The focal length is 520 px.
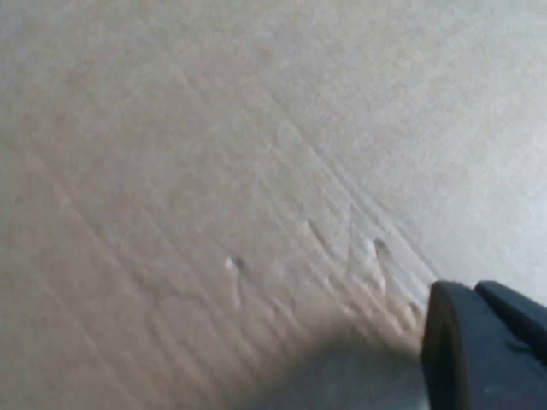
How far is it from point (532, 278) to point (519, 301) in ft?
0.113

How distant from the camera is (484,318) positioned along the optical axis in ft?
0.320

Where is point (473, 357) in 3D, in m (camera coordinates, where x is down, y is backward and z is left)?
(0.024, -0.084, -0.032)

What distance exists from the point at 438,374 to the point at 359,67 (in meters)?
0.085

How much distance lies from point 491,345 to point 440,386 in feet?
0.067

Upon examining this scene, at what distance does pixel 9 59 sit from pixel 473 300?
119 mm

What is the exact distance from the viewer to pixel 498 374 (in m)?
0.079

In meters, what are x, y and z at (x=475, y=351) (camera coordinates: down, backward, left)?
(0.023, -0.086, -0.033)

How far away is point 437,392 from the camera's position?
0.351ft

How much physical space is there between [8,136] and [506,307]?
0.371ft

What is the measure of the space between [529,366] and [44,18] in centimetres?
13.3

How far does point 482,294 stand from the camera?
10.9 cm

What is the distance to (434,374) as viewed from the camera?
4.27 inches

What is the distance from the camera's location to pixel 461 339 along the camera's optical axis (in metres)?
0.090

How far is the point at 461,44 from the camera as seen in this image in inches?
6.20

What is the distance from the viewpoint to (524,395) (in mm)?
74

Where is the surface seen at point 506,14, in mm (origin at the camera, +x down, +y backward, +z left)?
(-62, -165, -73)

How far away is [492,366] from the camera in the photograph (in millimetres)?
82
